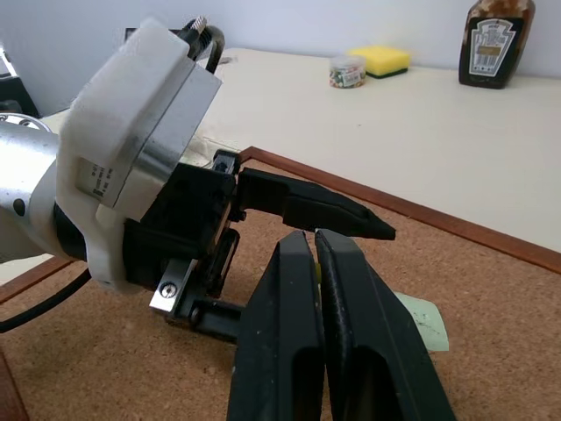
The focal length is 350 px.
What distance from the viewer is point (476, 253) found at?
0.770 feet

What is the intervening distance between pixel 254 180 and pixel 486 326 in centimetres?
15.2

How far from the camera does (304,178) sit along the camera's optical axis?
13.48 inches

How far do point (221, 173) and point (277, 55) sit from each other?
758 millimetres

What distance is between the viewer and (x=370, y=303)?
6.6cm

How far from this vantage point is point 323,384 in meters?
0.061

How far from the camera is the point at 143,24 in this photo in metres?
0.106

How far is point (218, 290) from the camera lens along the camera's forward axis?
16.6 cm

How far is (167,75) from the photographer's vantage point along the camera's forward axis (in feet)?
0.344

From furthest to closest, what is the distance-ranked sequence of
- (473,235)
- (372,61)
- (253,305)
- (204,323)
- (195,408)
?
(372,61) → (473,235) → (195,408) → (204,323) → (253,305)

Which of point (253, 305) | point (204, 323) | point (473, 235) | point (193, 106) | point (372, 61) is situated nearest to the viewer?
point (253, 305)

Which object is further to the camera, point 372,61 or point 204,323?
point 372,61

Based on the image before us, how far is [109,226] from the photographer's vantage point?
0.396 feet

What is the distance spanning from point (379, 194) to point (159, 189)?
0.231 m

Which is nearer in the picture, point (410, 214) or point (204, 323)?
point (204, 323)

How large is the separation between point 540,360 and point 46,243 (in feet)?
0.789

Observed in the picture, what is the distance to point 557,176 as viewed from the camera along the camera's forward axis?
317 mm

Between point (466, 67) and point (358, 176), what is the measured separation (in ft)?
1.051

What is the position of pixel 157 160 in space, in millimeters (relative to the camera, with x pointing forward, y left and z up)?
(102, 35, 15)

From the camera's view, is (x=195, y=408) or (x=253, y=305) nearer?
(x=253, y=305)

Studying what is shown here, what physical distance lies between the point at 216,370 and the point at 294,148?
29.3 cm

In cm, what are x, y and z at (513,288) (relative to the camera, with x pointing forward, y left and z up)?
(20.8, -14.6, -4.8)

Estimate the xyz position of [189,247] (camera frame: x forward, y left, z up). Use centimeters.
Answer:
(13.4, 3.3, -1.4)
